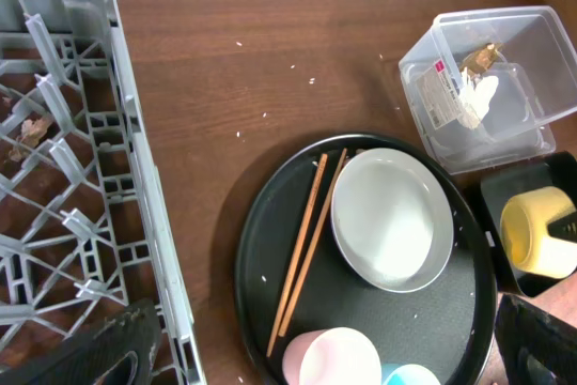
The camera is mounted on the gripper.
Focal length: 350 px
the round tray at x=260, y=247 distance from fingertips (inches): 11.7
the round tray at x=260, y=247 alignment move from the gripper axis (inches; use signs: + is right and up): (-3.0, -5.9)
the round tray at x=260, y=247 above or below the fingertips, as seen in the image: above
